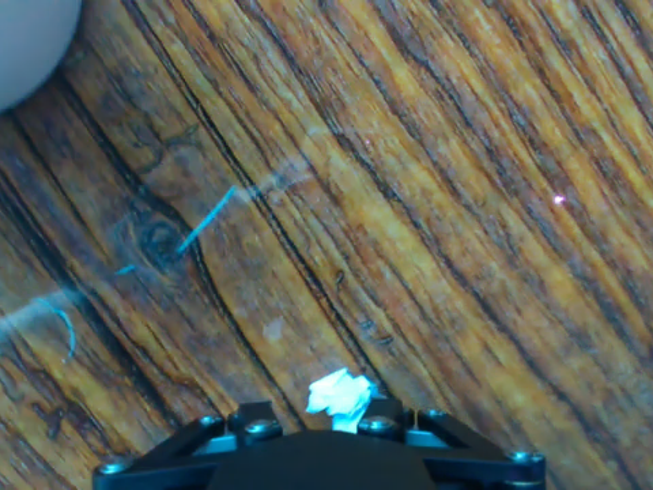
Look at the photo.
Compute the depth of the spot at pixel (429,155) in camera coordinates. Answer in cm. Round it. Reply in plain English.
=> In this image, the depth of the spot at pixel (429,155) is roughly 28 centimetres.
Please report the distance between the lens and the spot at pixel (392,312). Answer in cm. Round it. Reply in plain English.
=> In this image, the depth of the spot at pixel (392,312) is roughly 29 centimetres.
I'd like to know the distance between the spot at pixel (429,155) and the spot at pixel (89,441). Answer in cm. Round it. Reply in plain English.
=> The 3D distance between the spot at pixel (429,155) and the spot at pixel (89,441) comes to 21 centimetres.
